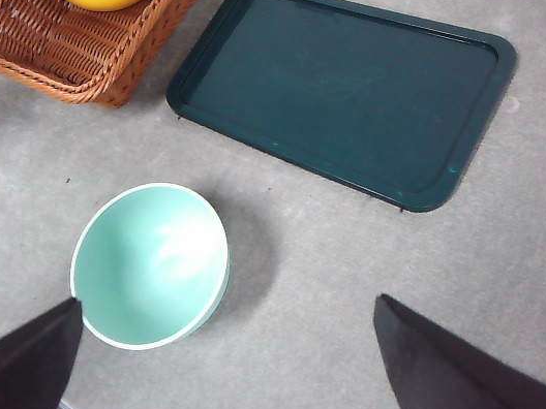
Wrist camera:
Seen in the photo, is the basket at x=85, y=40 positioned left or right of the dark green tray at x=344, y=91?
Left
Moving the dark green tray at x=344, y=91 toward the teal bowl at x=149, y=263: is that a move to the left or to the right in this view?
Left
In image coordinates, must the teal bowl at x=149, y=263 move up or down to reach the dark green tray at x=344, y=91?
Up
To bring the teal bowl at x=149, y=263 over to the basket at x=85, y=40, does the robot need to move it down or up in the image?
Up
